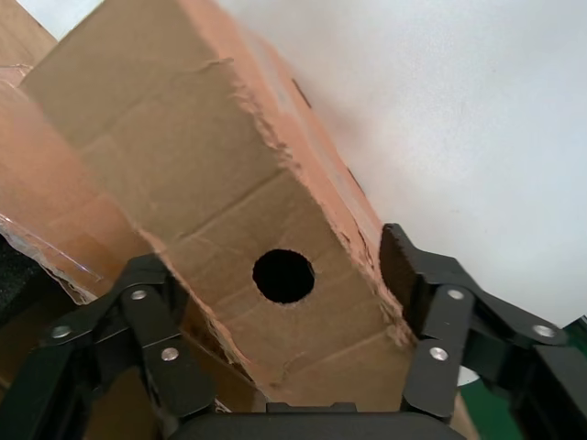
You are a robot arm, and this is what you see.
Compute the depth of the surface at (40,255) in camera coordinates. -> 162 millimeters.
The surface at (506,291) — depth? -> 369 millimeters.
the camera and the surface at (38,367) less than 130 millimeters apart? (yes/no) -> Yes.
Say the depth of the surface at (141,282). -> 119 millimeters.
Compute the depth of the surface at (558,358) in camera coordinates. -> 99 millimeters.
